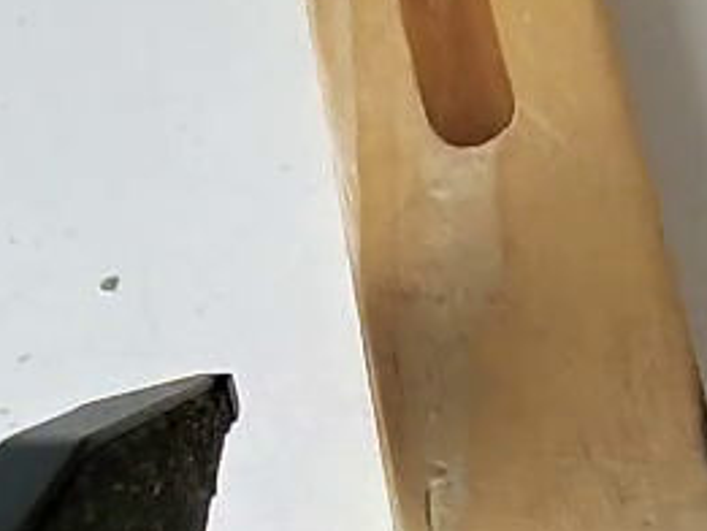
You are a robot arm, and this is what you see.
please estimate depth for the point at (543, 388)
Answer in a sentence.
In camera coordinates, the point at (543, 388) has a depth of 9cm.
Looking at this photo, what's the depth of the point at (570, 386)? Answer in a sentence.
The camera sees the point at (570, 386) at a depth of 9cm.
I want the one farther from the camera, the point at (323, 1) or the point at (101, 437). Answer in a sentence.
From the camera's viewpoint, the farther of the point at (323, 1) and the point at (101, 437) is the point at (323, 1).
What is the distance between the camera and the point at (545, 93)? Answer in a sentence.
Along the camera's viewing axis, the point at (545, 93) is 10cm out.
From the camera, how far is the point at (451, 125)? Tell me briefly.
The point at (451, 125) sits 11cm from the camera.
How far do you reckon the point at (570, 386) is from the point at (101, 437)? Answer in a sentence.
The distance from the point at (570, 386) to the point at (101, 437) is 5cm.
What's the z-distance of the point at (383, 1) from the camera? Answer in a sentence.
Looking through the camera, the point at (383, 1) is about 11cm away.
